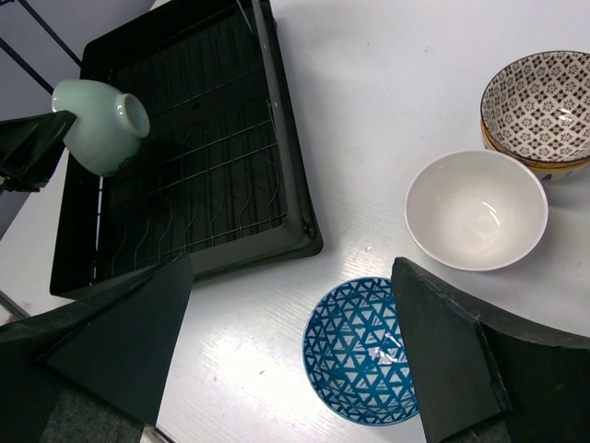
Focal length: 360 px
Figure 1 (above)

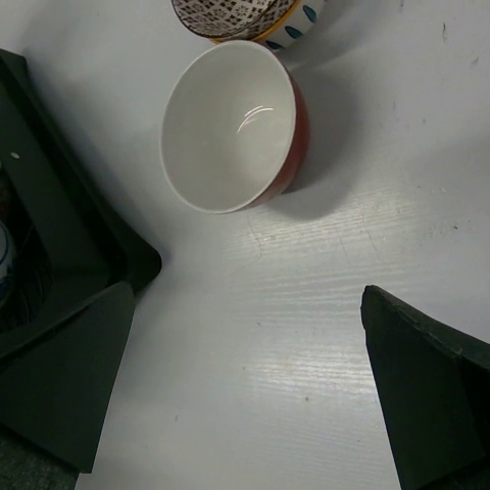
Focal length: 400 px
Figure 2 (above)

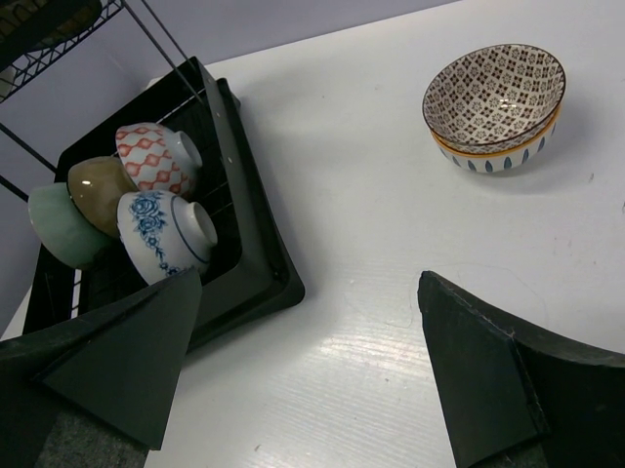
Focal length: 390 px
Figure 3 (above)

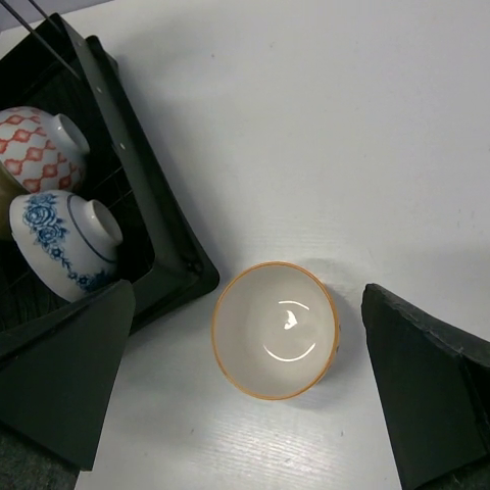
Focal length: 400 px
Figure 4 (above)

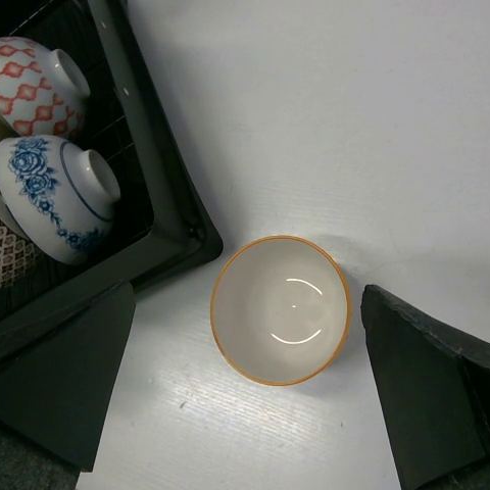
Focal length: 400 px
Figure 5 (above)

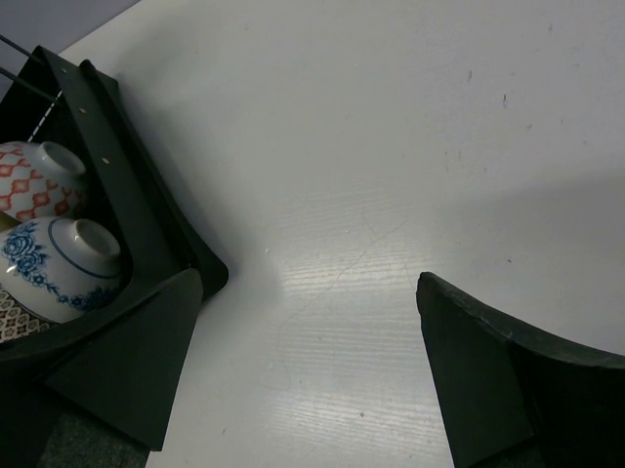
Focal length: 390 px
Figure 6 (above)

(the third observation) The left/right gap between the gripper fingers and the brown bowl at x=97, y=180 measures 25.0 centimeters left.
